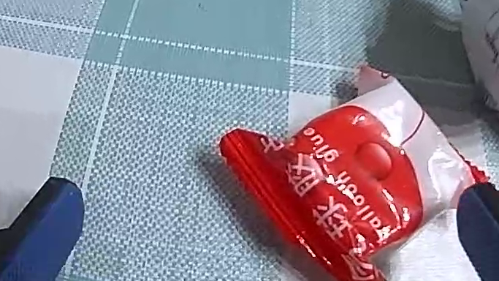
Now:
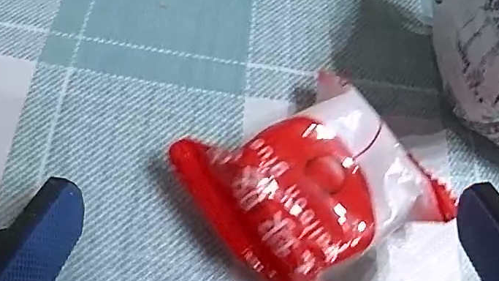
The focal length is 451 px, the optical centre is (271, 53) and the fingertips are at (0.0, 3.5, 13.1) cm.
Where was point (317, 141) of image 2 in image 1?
[365, 128]
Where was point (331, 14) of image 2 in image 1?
[366, 13]
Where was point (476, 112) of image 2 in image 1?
out of view
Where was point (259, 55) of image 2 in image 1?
[301, 53]
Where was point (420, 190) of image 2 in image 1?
[462, 176]
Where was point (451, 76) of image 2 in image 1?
[481, 68]
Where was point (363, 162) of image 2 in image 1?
[409, 149]
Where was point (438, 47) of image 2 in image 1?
[468, 42]
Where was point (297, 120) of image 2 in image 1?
[345, 109]
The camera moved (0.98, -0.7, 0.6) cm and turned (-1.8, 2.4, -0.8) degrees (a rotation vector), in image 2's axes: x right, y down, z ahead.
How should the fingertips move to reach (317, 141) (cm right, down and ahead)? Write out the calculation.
Match in image 1: (365, 128)
Lens distortion: small
With the camera's turn undone = (365, 128) rotated by (1.8, -2.4, 0.8) degrees = (344, 114)
Shift in x = 344 − 317 = 27 px
Pixels from centre = 344 − 271 = 73 px
Depth = (focal length × move right − pixels from centre × move ahead) ÷ shift = (451 × 0.98 − 73 × 0.6) ÷ 27 = (441.98 − 43.8) ÷ 27 = 398.18 ÷ 27 = 14.7 cm
Right of the camera = (x − centre x) × depth ÷ focal length = (317 − 271) × 14.7 ÷ 451 = 1.5 cm
Down from the camera = (y − centre y) × depth ÷ focal length = (141 − 53) × 14.7 ÷ 451 = 2.9 cm
Offset = (right, down, depth) − fingertips = (1.5, 2.9, 14.7) − (0.0, 3.5, 13.1) = (1.5, -0.6, 1.6) cm
Between the fingers? no
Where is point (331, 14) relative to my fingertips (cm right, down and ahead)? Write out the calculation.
Match in image 1: (366, 13)
Lens distortion: too large to triangulate
Depth ≈ 20.9 cm
Right of the camera = (x − centre x) × depth ÷ focal length = (331 − 271) × 20.9 ÷ 451 = 2.8 cm
Down from the camera = (y − centre y) × depth ÷ focal length = (14 − 53) × 20.9 ÷ 451 = -1.8 cm
Offset = (right, down, depth) − fingertips = (2.8, -1.8, 20.9) − (0.0, 3.5, 13.1) = (2.8, -5.3, 7.8) cm
Between the fingers? no
